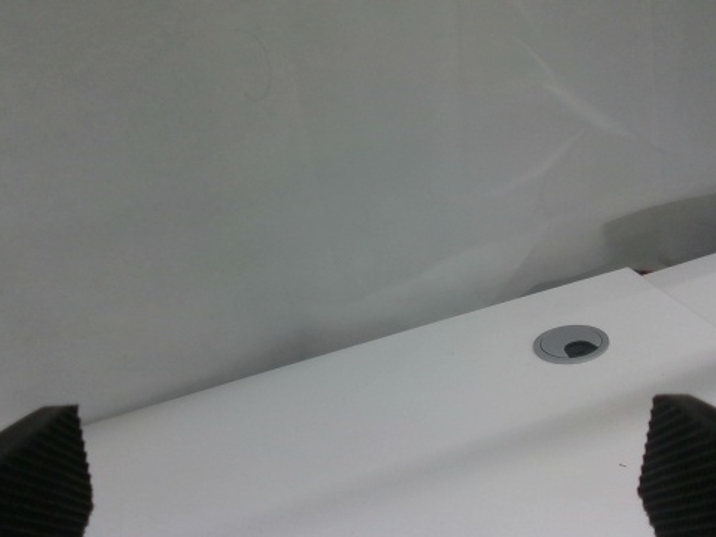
Input: Please estimate how far the spot at (139,318) lies from the spot at (152,430). In cm, please. Round it.
Output: 10 cm
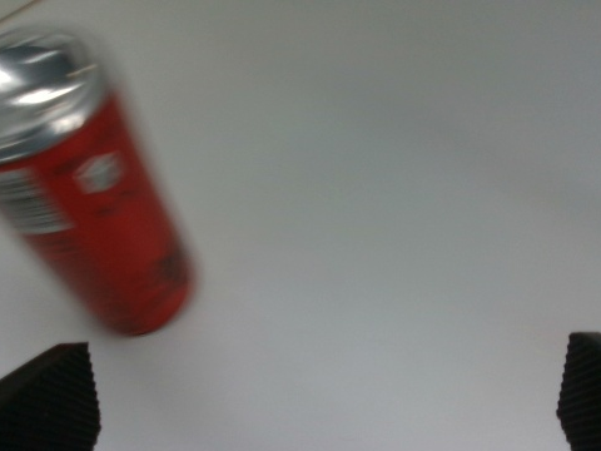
Input: Please estimate how far the spot at (264,283) lies from the can at (90,202). In cm, please. Round it.
Output: 11 cm
